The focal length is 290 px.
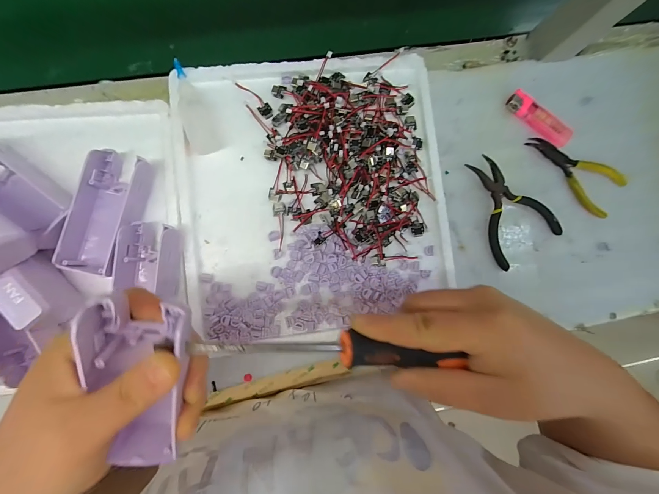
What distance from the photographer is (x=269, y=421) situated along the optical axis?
8.74 inches

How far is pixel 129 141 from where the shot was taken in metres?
0.272

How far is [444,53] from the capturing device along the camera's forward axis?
32.3 cm

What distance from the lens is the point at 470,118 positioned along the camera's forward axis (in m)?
0.316

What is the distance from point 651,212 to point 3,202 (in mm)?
677

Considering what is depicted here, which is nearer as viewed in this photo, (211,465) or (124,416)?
(124,416)

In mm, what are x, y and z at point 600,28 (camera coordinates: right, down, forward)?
(268, -215, 281)

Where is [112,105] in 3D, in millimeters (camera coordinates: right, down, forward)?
(-203, -133, 267)

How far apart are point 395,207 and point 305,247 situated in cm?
9.7

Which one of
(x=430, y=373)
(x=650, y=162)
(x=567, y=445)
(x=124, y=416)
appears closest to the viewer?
(x=124, y=416)

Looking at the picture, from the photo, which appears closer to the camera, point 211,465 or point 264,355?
point 211,465

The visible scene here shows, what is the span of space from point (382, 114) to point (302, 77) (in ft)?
0.289

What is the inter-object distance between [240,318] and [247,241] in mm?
73

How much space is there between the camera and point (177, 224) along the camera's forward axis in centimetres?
26.3

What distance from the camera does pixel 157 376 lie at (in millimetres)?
135

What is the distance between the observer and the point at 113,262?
0.239 metres

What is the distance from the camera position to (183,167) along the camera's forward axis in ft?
0.883

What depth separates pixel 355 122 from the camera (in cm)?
27.7

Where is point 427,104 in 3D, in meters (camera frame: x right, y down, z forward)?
(0.100, -0.145, 0.290)

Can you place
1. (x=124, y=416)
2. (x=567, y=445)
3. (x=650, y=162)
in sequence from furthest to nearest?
(x=650, y=162) → (x=567, y=445) → (x=124, y=416)

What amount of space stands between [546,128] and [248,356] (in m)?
0.397

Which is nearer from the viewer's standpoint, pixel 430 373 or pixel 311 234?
pixel 430 373
